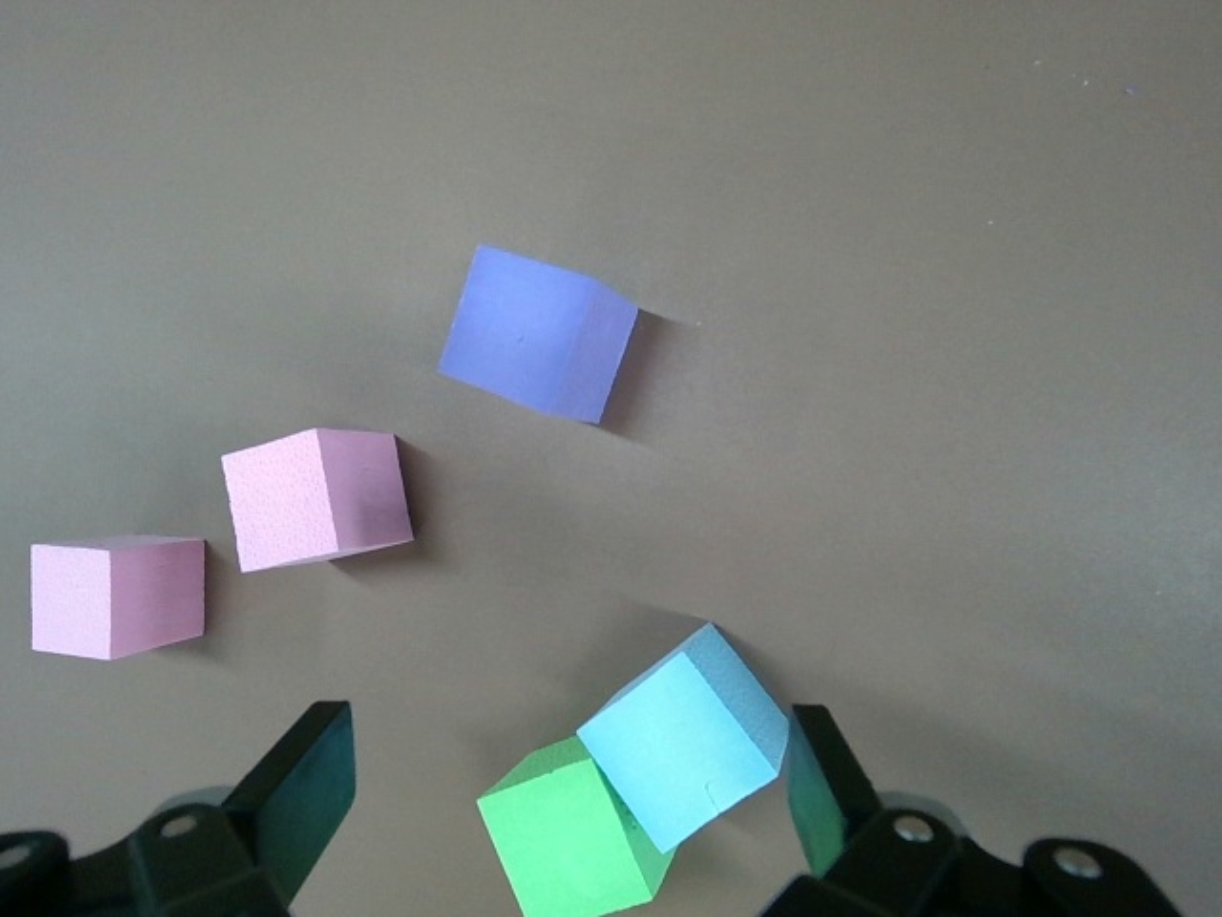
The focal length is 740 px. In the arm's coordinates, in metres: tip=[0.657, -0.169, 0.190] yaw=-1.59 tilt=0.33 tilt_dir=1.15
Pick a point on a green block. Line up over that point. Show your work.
Green block: at (569, 841)
Where the gripper would land: (721, 611)
Error right in the image ≈ -0.057 m
Error up in the image ≈ -0.089 m
Image right, in the arm's axes = (cos(yaw), sin(yaw)) = (cos(-1.59), sin(-1.59)) = (-0.019, -1.000)
Image up, in the arm's axes = (-sin(yaw), cos(yaw)) = (1.000, -0.019)
Move = error right × image right + error up × image up = -0.057 × (-0.019, -1.000) + (-0.089) × (1.000, -0.019) = (-0.088, 0.059) m
New position = tip + move = (0.657, -0.169) + (-0.088, 0.059) = (0.569, -0.110) m
Distance to move = √((-0.088)² + 0.059²) = 0.106 m
Lined up to begin with (within 0.02 m)? 0.106 ≥ 0.02, so no
